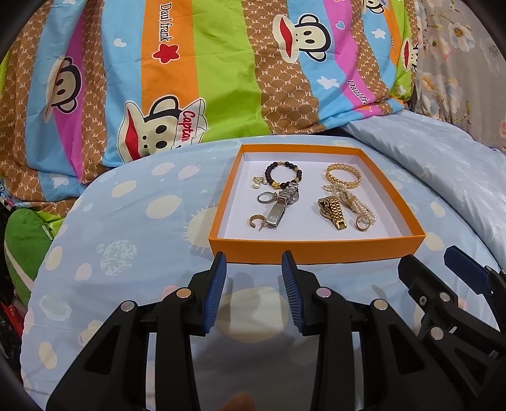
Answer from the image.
Question: Which side of the rounded blue cushion at pixel x=126, y=253 is the silver watch at pixel x=281, y=205 on in the image, left or right? Format: JSON
Answer: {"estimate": "right"}

Question: The rounded blue cushion at pixel x=126, y=253 is the target. Which way does the orange tray at pixel x=313, y=251 have to move in the image to reach it, right or left? Format: JSON
Answer: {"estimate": "left"}

Question: Consider the rounded blue cushion at pixel x=126, y=253. Is the gold watch at pixel x=333, y=210 to its right or its left in the image? Format: JSON
Answer: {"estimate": "right"}

